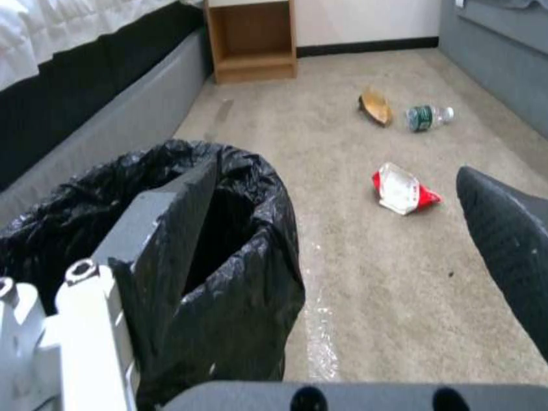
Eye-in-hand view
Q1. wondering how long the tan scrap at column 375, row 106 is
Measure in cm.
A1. 15 centimetres

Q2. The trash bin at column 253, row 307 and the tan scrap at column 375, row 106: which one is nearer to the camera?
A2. The trash bin

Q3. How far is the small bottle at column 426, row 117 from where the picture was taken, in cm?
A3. 105 centimetres

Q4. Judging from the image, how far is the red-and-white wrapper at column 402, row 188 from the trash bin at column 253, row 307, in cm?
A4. 57 centimetres

